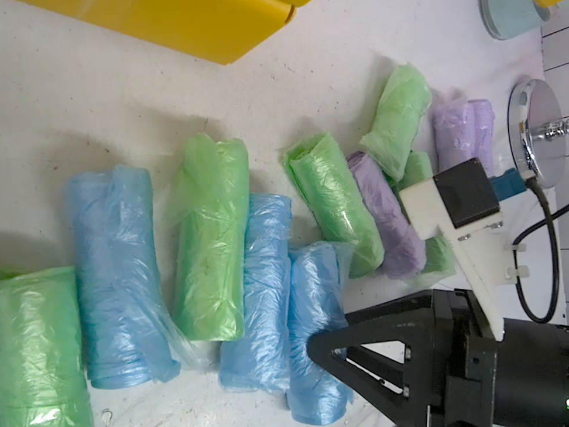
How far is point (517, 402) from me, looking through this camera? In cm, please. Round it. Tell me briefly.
Measured from the camera, point (517, 402) is 21cm away.
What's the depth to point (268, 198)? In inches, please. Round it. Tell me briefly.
Point (268, 198) has a depth from the camera of 9in.
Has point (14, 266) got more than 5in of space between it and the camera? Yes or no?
yes
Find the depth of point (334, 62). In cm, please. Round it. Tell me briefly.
Point (334, 62) appears at a camera distance of 34cm.
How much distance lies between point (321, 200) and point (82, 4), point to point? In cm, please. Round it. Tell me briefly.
The direct distance between point (321, 200) and point (82, 4) works out to 18cm.
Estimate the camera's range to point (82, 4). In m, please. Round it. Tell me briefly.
In camera coordinates, point (82, 4) has a depth of 0.18m.
